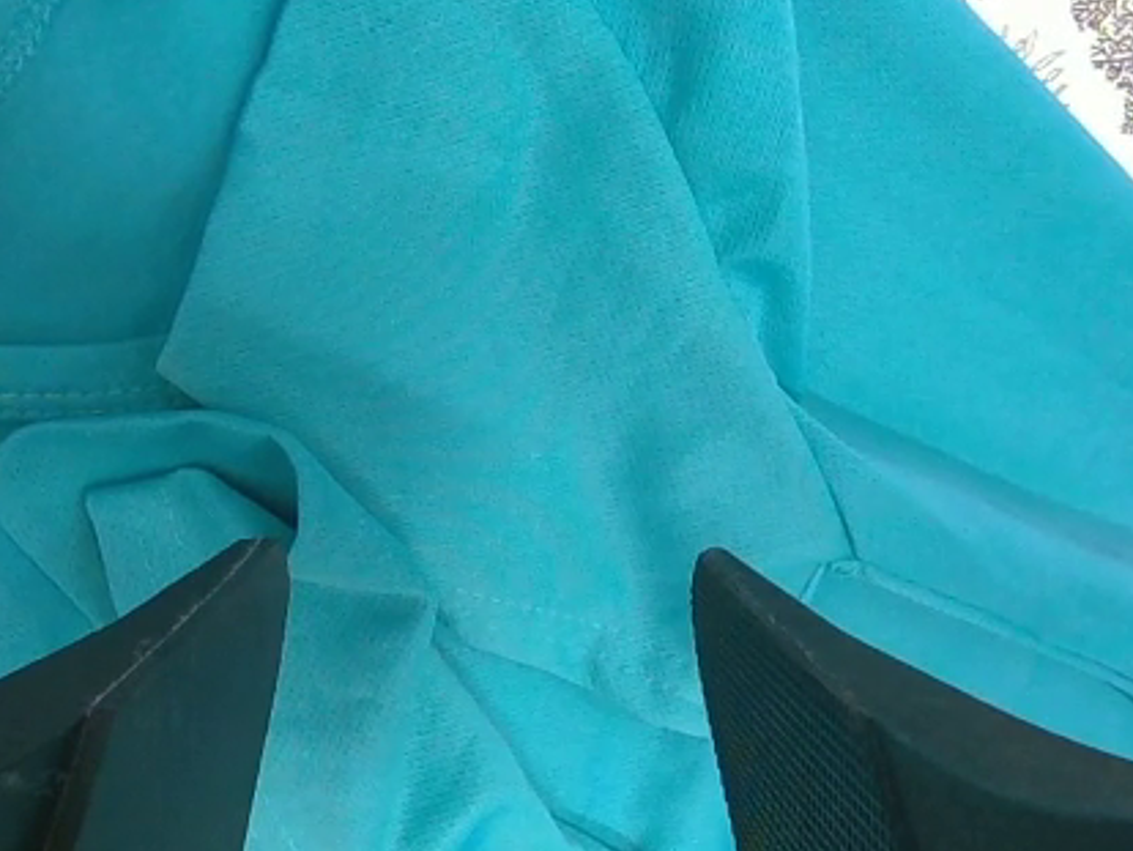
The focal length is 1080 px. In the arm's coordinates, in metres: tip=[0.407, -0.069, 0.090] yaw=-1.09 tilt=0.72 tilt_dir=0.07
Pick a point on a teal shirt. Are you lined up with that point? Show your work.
Teal shirt: pixel (540, 212)
Spot straight below the gripper: (385, 470)
Error right in the image ≈ 0.031 m
Error up in the image ≈ 0.047 m
Image right, in the arm's axes = (cos(yaw), sin(yaw)) = (cos(-1.09), sin(-1.09)) = (0.462, -0.887)
Image up, in the arm's axes = (-sin(yaw), cos(yaw)) = (0.887, 0.462)
Move = error right · image right + error up · image up = 0.031 · (0.462, -0.887) + 0.047 · (0.887, 0.462) = (0.056, -0.006) m
New position = tip + move = (0.407, -0.069) + (0.056, -0.006) = (0.463, -0.075) m
Distance to move = √(0.056² + (-0.006)²) = 0.056 m
Lined up (within 0.02 m)? 0.056 ≥ 0.02, so no
